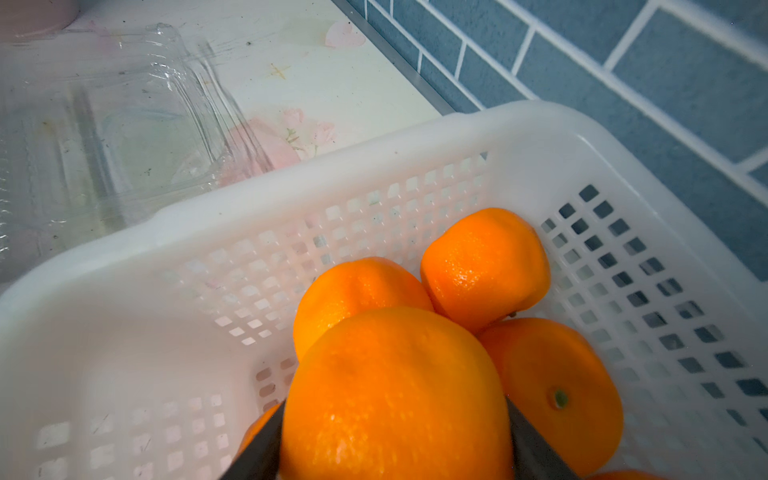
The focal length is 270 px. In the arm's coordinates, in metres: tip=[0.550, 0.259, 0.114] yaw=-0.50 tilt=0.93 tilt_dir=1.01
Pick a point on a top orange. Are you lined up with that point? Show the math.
Top orange: at (395, 365)
Spot straight below the gripper: (388, 400)
Offset right in the image ≈ 0.000 m
Offset up in the image ≈ 0.009 m
Image right, in the arm's axes = (cos(yaw), sin(yaw)) = (cos(-0.50), sin(-0.50)) = (0.878, -0.479)
Image up, in the arm's axes = (-sin(yaw), cos(yaw)) = (0.479, 0.878)
Move = offset right × image right + offset up × image up = 0.000 × (0.878, -0.479) + 0.009 × (0.479, 0.878) = (0.004, 0.008) m
Target = tip + move = (0.550, 0.259) + (0.004, 0.008) = (0.554, 0.267) m
Length of the move = √(0.004² + 0.008²) = 0.009 m
Lined up (within 0.02 m)? 0.009 < 0.02, so yes
